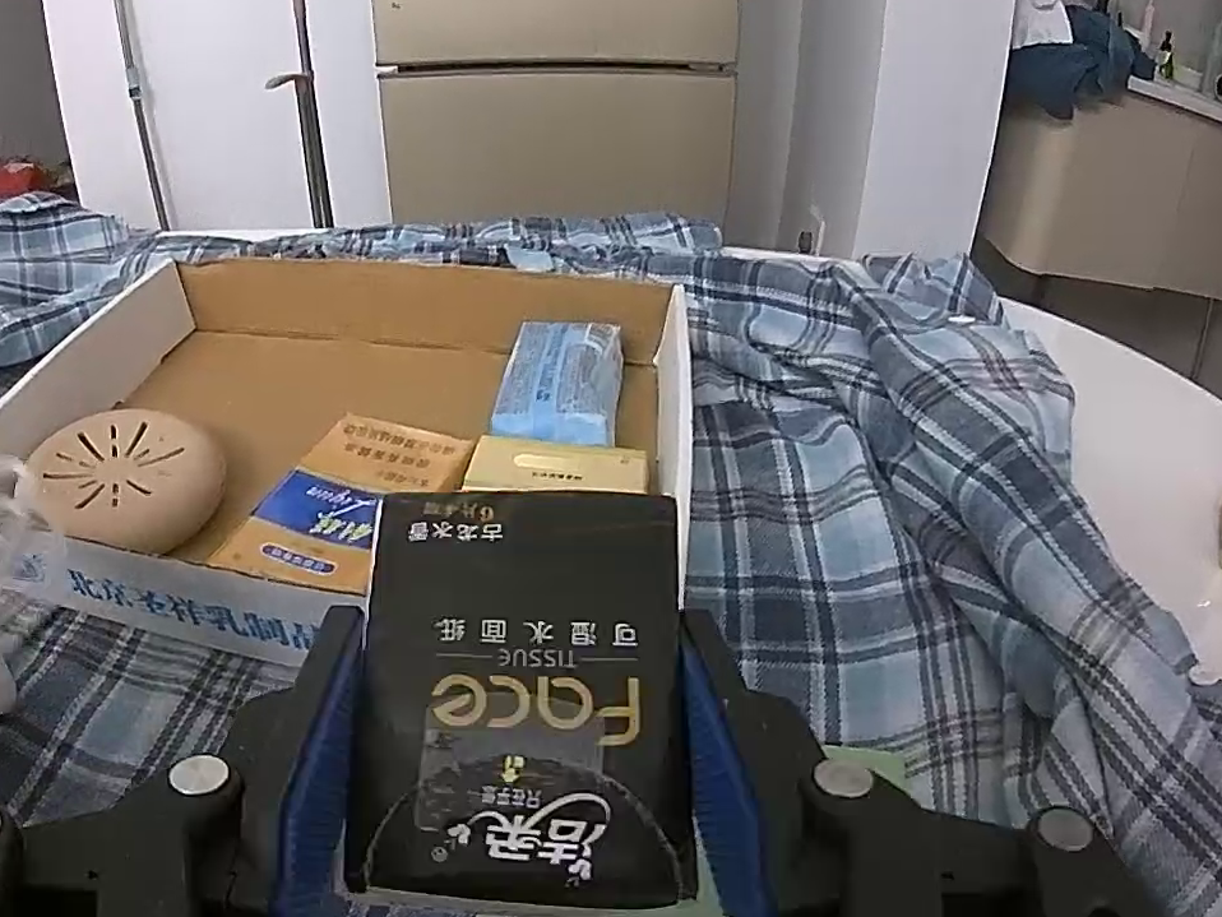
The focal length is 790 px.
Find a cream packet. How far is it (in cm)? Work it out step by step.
Location: (558, 463)
Edges: (470, 462), (651, 467)
Size in the image = √((651 - 470)² + (467 - 462)²) = 181 px
Actual size ≈ 5.7 cm
Distance = focal length × actual size / size in the image = 790 × 5.7 / 181 = 24.9 cm
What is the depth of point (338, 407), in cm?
31.1
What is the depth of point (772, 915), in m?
0.063
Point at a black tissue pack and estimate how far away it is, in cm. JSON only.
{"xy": [523, 698], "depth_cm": 10.1}
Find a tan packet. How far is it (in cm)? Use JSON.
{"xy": [392, 453], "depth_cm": 25.7}
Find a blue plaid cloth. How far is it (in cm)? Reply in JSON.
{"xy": [871, 518], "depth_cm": 24.2}
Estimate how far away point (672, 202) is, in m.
1.136
